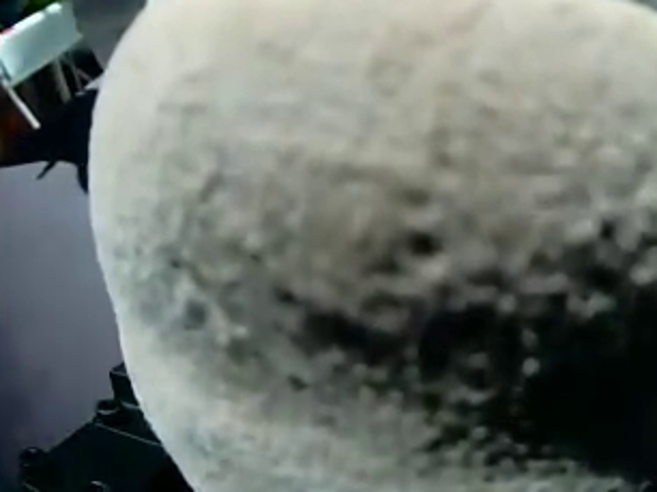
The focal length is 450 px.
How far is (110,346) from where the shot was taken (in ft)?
0.519

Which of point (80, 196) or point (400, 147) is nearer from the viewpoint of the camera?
point (400, 147)

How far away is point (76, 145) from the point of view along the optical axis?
0.969ft

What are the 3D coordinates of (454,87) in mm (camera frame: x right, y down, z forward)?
(10, -13, 33)

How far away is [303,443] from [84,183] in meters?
0.255

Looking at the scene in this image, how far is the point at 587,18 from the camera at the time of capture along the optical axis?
0.030 meters

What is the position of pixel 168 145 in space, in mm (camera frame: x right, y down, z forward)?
(-16, -9, 42)

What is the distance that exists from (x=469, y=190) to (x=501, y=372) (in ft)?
0.063

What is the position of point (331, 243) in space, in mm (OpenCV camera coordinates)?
(0, 0, 40)

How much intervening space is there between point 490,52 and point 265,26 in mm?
20

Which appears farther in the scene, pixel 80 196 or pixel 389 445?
pixel 80 196

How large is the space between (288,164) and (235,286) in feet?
0.049

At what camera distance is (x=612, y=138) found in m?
0.031

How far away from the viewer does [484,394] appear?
43 millimetres

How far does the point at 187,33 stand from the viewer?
3.9 centimetres

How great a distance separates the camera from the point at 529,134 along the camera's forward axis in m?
0.032

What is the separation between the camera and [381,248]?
0.128 ft

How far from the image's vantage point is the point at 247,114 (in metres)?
0.038

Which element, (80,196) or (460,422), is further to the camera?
(80,196)
